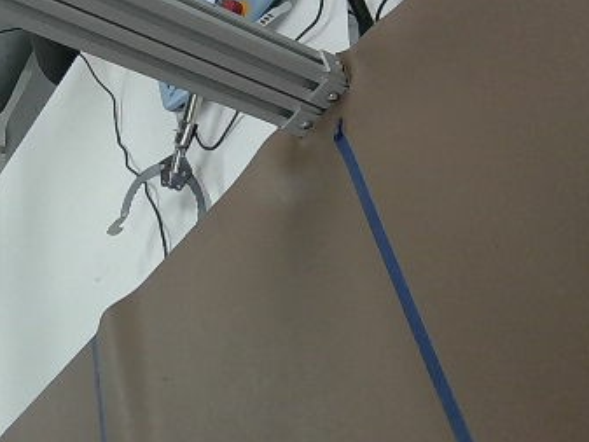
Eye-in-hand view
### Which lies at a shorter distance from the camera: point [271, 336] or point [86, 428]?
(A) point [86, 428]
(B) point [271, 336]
B

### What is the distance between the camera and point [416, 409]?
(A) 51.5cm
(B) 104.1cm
A

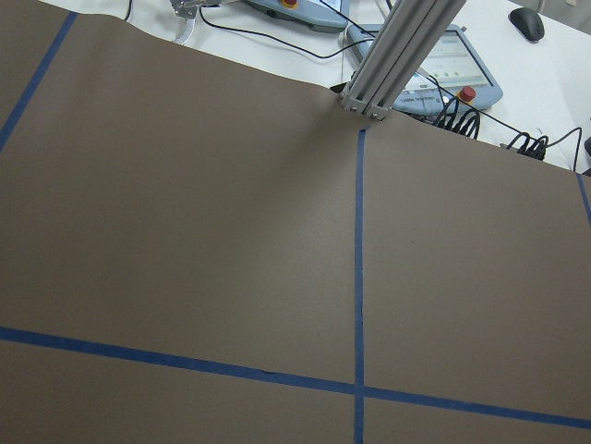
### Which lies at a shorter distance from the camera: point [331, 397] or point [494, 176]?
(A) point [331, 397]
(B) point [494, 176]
A

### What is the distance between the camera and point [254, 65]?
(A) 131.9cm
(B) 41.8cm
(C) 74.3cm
C

